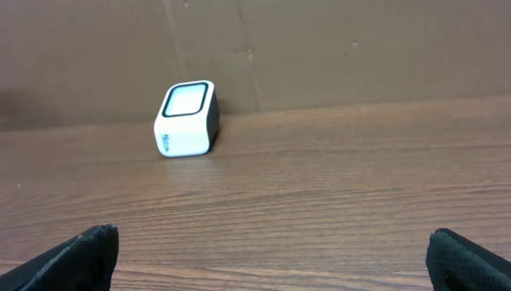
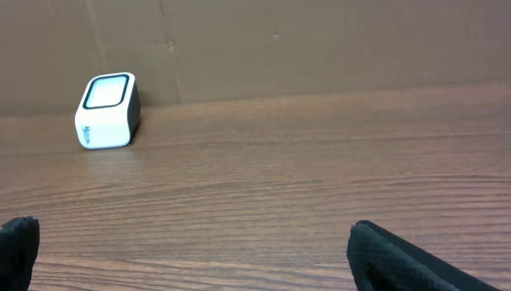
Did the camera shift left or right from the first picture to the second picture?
right
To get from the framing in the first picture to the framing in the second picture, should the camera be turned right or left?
right
